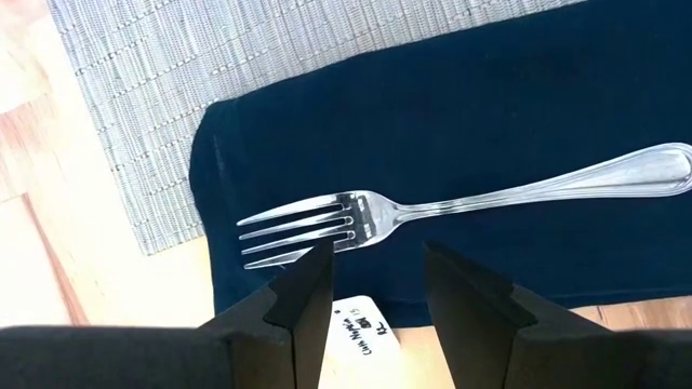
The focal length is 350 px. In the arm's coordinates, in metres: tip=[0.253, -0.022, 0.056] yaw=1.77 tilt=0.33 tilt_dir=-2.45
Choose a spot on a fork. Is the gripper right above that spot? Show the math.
Fork: at (434, 208)
Where the gripper would land: (390, 231)
Gap right in the picture ≈ 0.021 m
Gap up in the picture ≈ 0.012 m
Picture right, in the arm's axes = (cos(yaw), sin(yaw)) = (cos(1.77), sin(1.77)) = (-0.198, 0.980)
Picture up, in the arm's axes = (-sin(yaw), cos(yaw)) = (-0.980, -0.198)
Move = gap right × picture right + gap up × picture up = 0.021 × (-0.198, 0.980) + 0.012 × (-0.980, -0.198) = (-0.016, 0.018) m
New position = tip + move = (0.253, -0.022) + (-0.016, 0.018) = (0.237, -0.004) m
Length of the move = √((-0.016)² + 0.018²) = 0.024 m
Lined up (within 0.02 m)? 0.024 ≥ 0.02, so no
